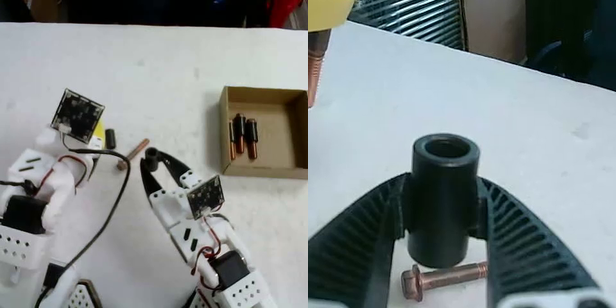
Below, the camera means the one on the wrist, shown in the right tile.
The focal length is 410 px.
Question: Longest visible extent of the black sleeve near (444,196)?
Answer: ~4.3 cm.

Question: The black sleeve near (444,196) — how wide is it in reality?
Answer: ~2.1 cm.

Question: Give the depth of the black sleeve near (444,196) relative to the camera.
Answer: ~11.9 cm.

